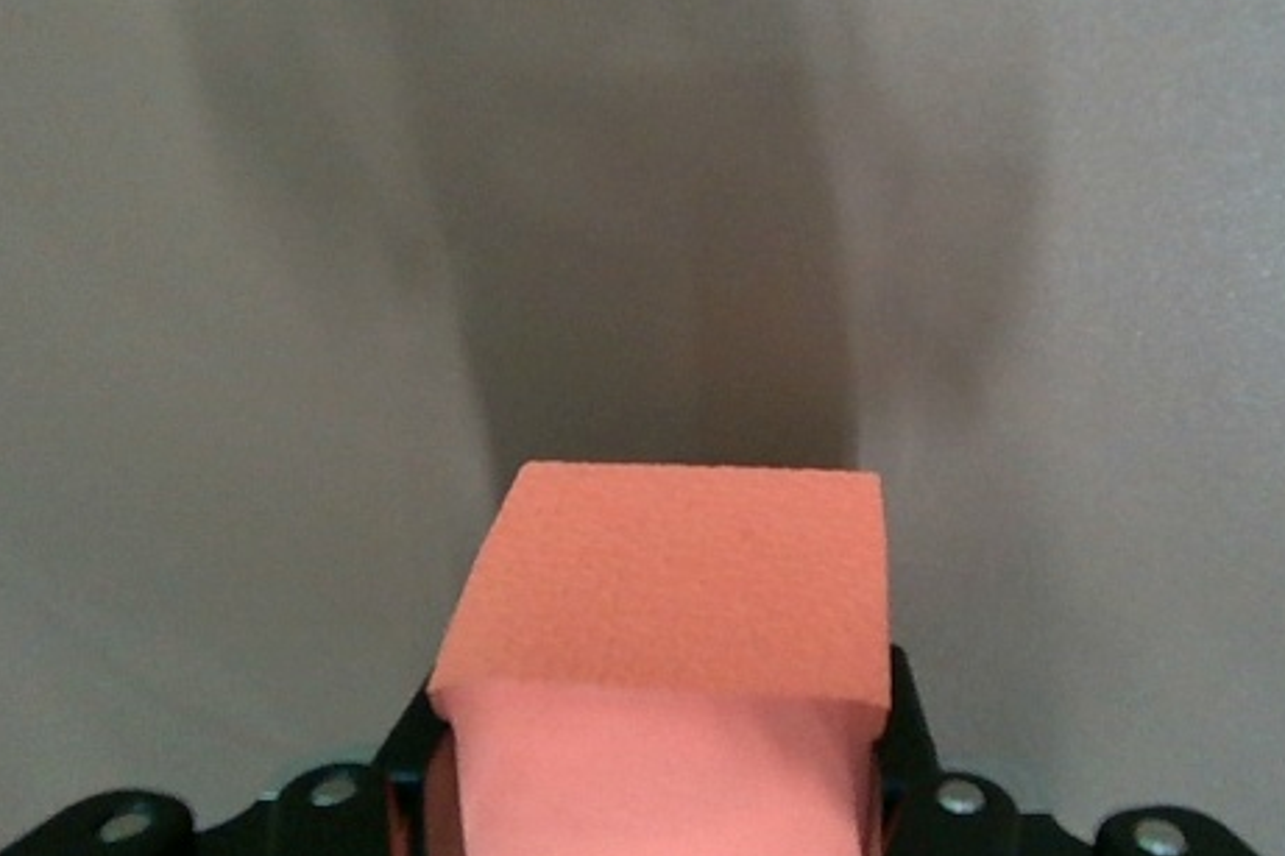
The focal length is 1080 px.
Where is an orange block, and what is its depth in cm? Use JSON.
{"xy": [684, 575], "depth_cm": 15.3}
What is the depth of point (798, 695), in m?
0.133
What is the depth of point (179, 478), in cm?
23.3
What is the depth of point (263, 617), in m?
0.241
